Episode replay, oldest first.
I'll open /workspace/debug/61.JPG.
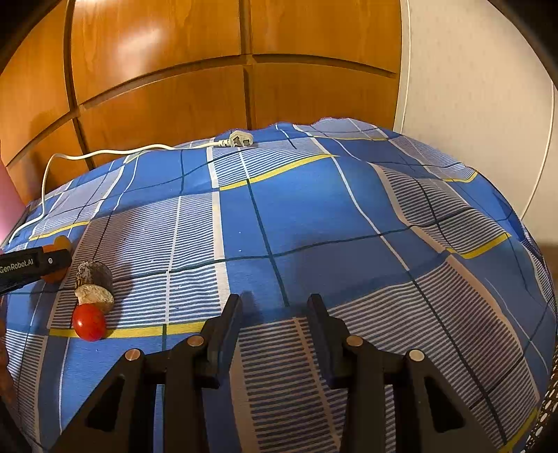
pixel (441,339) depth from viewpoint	97 mm
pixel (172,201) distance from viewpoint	211 mm
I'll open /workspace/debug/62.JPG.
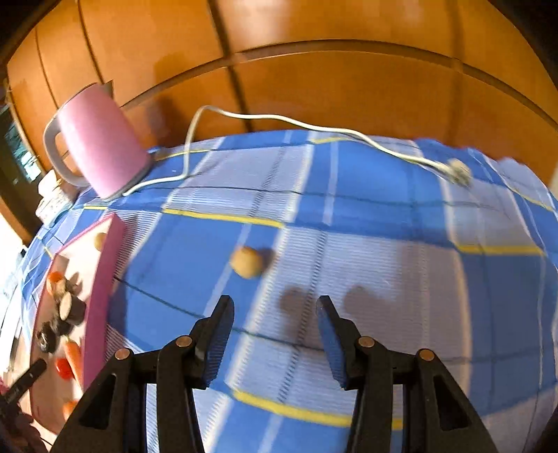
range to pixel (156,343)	151 mm
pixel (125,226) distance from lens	259 mm
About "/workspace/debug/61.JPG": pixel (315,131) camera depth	378 mm
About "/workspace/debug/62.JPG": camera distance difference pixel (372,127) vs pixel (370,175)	80 mm
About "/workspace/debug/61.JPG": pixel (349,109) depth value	420 mm
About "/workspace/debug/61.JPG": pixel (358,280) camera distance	137 mm
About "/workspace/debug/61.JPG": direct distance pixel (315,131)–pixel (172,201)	309 mm
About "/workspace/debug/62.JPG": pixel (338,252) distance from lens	180 mm
